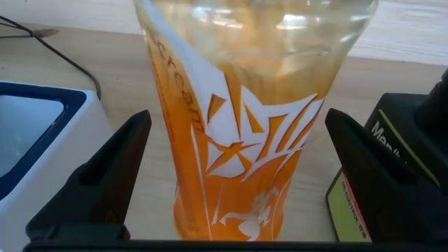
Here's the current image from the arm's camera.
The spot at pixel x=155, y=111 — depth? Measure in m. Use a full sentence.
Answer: The z-distance from the camera to the spot at pixel x=155, y=111 is 0.265 m.
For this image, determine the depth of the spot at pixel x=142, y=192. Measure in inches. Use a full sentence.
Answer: The spot at pixel x=142, y=192 has a depth from the camera of 7.2 in.
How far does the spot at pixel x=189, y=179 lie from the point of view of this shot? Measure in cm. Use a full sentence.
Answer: The camera sees the spot at pixel x=189, y=179 at a depth of 9.0 cm.
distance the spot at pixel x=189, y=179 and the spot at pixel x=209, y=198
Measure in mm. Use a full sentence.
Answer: Between the spot at pixel x=189, y=179 and the spot at pixel x=209, y=198, the distance is 12 mm.
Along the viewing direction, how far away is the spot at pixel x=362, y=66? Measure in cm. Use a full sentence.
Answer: Seen from the camera, the spot at pixel x=362, y=66 lies at a depth of 35.7 cm.
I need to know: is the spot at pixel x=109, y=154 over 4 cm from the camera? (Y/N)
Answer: Y
